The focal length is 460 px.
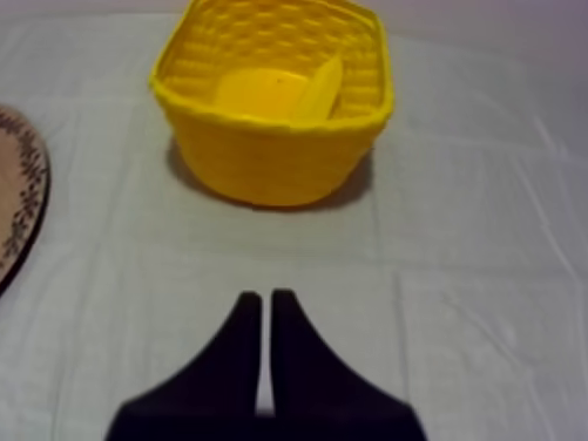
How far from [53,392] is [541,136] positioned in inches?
22.33

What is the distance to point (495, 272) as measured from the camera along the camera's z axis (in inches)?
14.44

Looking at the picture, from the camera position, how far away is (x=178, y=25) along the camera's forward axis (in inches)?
13.93

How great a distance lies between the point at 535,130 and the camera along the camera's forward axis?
0.50m

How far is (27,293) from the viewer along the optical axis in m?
0.30

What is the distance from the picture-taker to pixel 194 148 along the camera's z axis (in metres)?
0.33

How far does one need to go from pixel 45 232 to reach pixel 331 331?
0.24 m

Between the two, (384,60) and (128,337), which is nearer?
(128,337)

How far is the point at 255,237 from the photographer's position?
1.177 ft

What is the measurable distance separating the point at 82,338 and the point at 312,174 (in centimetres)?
20.5

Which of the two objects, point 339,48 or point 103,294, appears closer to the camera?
point 103,294

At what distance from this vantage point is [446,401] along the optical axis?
0.965 feet

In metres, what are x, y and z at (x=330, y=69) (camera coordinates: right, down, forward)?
(0.039, -0.159, 0.462)

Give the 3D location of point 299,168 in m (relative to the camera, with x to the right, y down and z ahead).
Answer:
(0.004, -0.037, 0.327)

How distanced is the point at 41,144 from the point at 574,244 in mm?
527

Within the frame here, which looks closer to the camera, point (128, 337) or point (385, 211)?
point (128, 337)

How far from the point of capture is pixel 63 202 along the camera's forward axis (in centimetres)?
35.4

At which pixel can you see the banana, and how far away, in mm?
(319, 92), 469 mm

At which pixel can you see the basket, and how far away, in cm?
[276, 158], 31.5 cm
